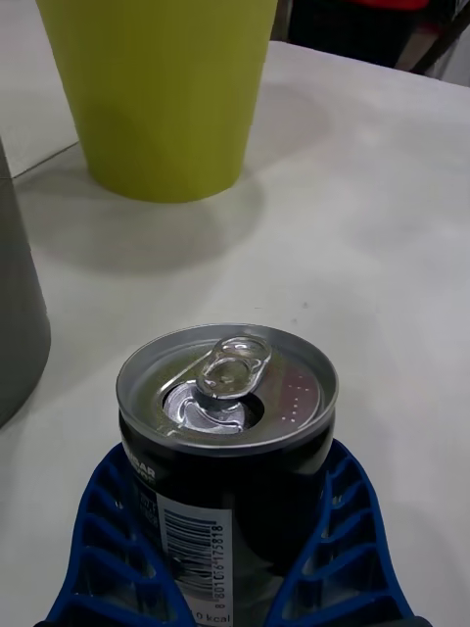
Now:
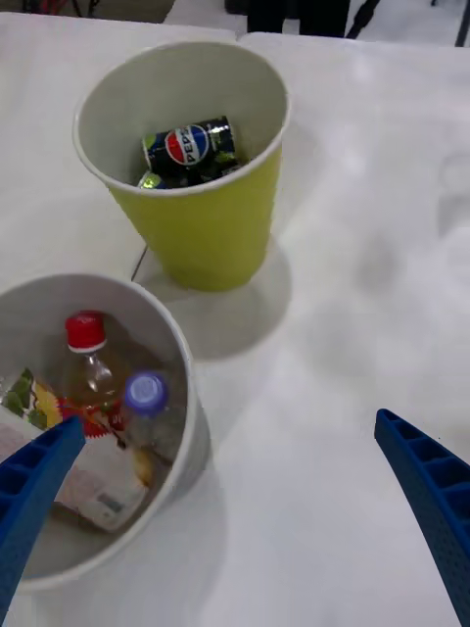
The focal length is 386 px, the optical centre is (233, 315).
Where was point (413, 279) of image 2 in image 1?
[442, 250]
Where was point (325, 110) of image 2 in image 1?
[342, 96]
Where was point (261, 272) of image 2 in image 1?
[223, 198]
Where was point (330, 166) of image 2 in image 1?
[340, 132]
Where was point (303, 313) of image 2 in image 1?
[271, 251]
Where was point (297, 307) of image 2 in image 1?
[264, 242]
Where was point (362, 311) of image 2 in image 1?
[364, 267]
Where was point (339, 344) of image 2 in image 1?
[320, 298]
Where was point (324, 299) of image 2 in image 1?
[307, 242]
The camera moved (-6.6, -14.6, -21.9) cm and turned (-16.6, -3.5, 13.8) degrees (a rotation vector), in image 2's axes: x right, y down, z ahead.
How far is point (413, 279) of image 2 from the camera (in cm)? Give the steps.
In image 1: (442, 250)
Lens distortion: small
Corrected for the turn = (442, 250) rotated by (16.6, 3.5, -13.8) degrees = (462, 59)
Parallax in y = 59 - 279 = -220 px
Pixels from centre = 59 - 315 = -256 px
Depth = (focal length × move down - pixels from centre × move ahead) / parallax = (386 × (-14.6) - (-256) × (-21.9)) / (-220) = (-5635.6 - 5606.4) / (-220) = -11242 / (-220) = 51.1 cm
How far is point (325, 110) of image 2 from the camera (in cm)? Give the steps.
In image 1: (342, 96)
Lens distortion: small
Corrected for the turn = (342, 96) rotated by (16.6, 3.5, -13.8) degrees = (313, -125)
Parallax in y = -125 - 110 = -235 px
Pixels from centre = -125 - 315 = -440 px
Depth = (focal length × move down - pixels from centre × move ahead) / parallax = (386 × (-14.6) - (-440) × (-21.9)) / (-235) = (-5635.6 - 9636) / (-235) = -15271.6 / (-235) = 65.0 cm
